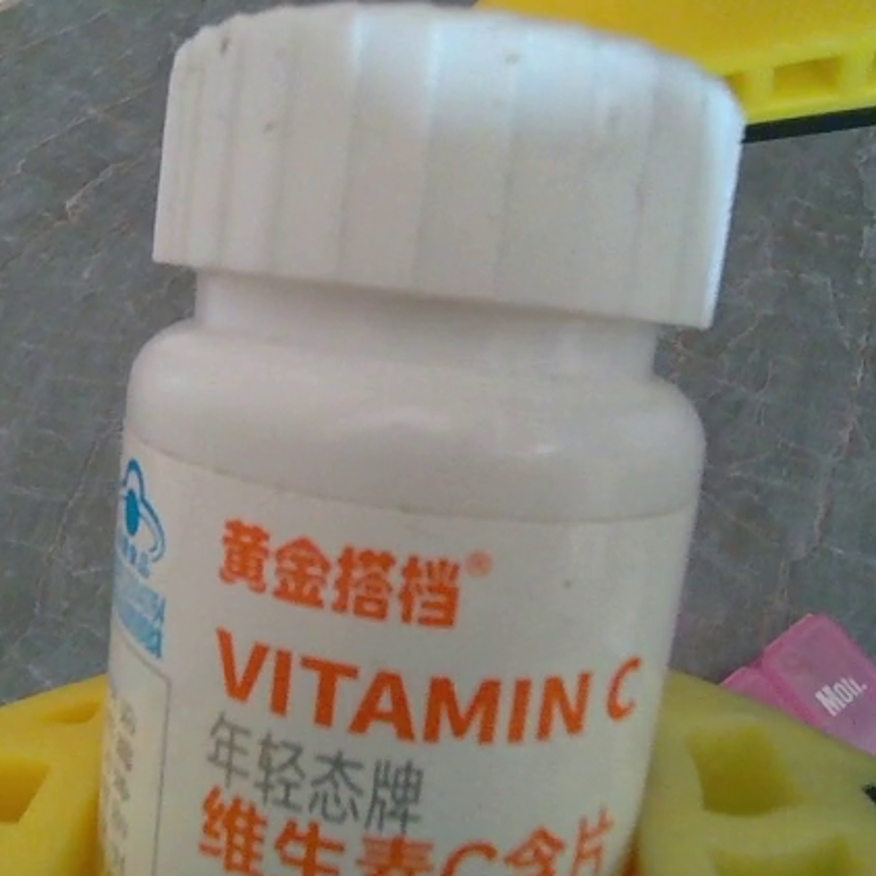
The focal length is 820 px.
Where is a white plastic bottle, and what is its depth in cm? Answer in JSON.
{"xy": [409, 455], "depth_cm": 4.9}
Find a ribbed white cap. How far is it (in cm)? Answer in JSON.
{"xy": [401, 148], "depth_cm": 4.9}
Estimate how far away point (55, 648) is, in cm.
26.4
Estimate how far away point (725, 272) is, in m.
0.34
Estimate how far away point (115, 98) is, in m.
0.41
